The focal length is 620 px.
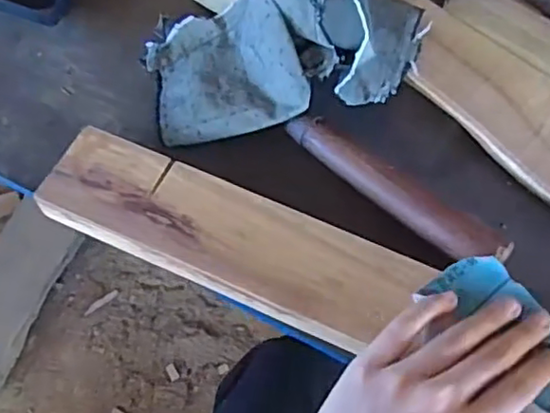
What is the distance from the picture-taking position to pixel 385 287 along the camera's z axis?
344mm

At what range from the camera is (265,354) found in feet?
2.153

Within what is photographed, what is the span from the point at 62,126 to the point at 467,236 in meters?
0.271

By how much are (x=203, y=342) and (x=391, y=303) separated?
80.6 centimetres

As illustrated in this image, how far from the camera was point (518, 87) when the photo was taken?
1.346ft

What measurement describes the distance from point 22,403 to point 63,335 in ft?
0.407

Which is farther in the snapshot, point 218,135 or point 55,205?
point 218,135

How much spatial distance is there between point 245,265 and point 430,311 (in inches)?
4.17

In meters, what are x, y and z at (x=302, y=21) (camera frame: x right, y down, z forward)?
(0.018, -0.115, 0.386)

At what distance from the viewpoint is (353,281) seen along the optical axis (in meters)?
0.346

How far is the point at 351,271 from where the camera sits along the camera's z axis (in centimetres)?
34.9

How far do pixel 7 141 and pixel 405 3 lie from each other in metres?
0.283

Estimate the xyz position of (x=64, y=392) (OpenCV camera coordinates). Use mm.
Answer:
(-354, 315, 1063)

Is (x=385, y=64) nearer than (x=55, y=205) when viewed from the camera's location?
No

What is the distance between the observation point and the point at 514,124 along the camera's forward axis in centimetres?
40.2

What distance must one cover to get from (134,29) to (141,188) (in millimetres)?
154

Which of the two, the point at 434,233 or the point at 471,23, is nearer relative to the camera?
the point at 434,233

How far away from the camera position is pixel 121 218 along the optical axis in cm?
36.1

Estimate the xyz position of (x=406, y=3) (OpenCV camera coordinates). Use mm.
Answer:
(92, -140, 426)

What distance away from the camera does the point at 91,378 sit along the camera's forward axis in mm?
1074

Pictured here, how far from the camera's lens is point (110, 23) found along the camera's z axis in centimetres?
46.8
